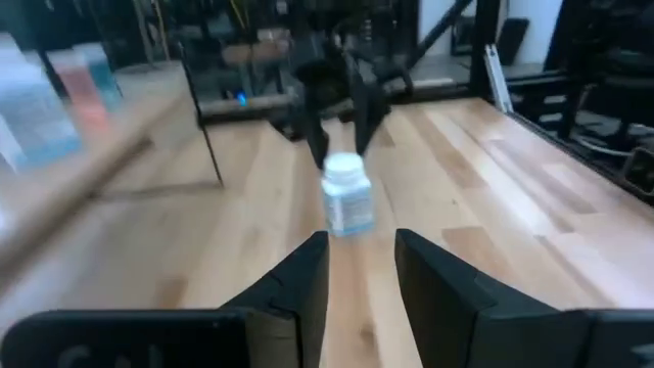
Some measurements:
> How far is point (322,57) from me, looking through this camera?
361mm.
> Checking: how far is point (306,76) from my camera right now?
386mm.
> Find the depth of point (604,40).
712mm.
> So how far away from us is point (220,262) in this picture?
357mm.
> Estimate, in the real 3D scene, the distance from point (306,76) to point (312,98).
29mm.
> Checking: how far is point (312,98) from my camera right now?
405mm.
